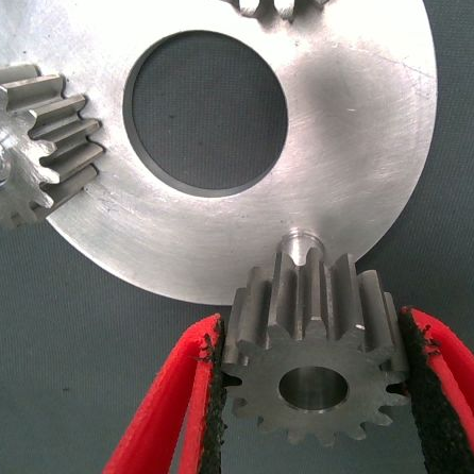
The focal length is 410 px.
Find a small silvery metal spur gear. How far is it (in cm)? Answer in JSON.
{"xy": [311, 359], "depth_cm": 8.3}
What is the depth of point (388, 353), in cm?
8.1
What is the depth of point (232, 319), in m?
0.09
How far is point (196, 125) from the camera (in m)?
0.12
